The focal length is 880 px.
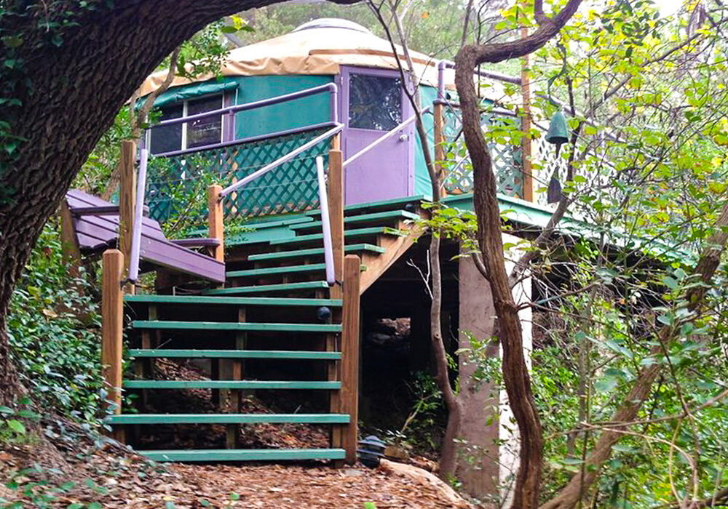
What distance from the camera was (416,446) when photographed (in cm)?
828

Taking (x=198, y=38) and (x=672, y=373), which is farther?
(x=198, y=38)

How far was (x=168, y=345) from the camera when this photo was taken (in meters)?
6.75

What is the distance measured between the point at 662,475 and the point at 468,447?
260 centimetres

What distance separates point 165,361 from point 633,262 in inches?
208

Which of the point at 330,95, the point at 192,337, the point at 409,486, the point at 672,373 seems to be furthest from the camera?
the point at 330,95

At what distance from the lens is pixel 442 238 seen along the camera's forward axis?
323 inches

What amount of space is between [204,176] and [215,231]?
6.59 ft

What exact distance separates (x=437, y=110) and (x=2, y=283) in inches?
200

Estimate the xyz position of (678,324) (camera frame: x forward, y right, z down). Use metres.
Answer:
(2.80, 1.00, 0.22)

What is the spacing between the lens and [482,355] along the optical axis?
20.8 feet

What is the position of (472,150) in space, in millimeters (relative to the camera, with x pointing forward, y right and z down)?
(3250, 397, -381)

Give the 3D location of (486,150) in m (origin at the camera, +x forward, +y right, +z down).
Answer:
(3.26, 0.45, -0.38)

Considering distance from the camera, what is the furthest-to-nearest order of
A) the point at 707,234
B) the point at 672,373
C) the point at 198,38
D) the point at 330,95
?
the point at 330,95, the point at 198,38, the point at 707,234, the point at 672,373

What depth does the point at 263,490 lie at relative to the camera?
4.58m

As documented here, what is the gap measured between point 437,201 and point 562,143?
125 centimetres

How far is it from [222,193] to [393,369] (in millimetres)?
4097

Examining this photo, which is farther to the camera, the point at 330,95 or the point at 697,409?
the point at 330,95

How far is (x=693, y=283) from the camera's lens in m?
3.10

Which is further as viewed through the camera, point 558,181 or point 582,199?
point 558,181

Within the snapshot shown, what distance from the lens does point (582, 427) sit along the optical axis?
308 cm

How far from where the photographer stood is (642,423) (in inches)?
115

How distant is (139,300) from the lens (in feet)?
18.7
